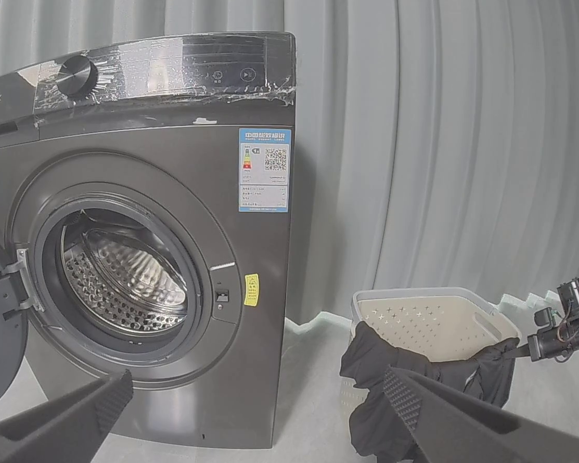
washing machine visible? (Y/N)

Y

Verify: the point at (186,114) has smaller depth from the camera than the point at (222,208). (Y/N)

Y

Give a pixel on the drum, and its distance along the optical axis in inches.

(129,277), 18.6 in

